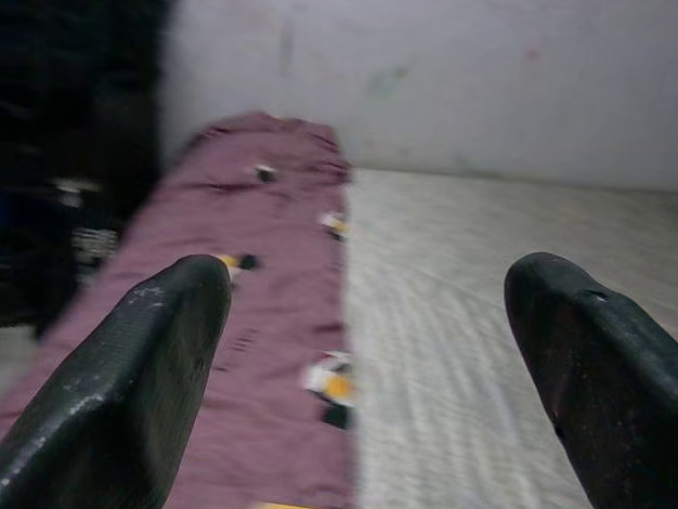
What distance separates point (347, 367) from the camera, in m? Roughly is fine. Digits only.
0.61

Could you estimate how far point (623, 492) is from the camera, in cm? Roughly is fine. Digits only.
6

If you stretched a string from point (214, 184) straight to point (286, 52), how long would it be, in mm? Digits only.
472

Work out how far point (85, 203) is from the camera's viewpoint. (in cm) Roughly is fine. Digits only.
106

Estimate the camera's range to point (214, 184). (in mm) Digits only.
1025

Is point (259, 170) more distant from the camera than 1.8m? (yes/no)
No

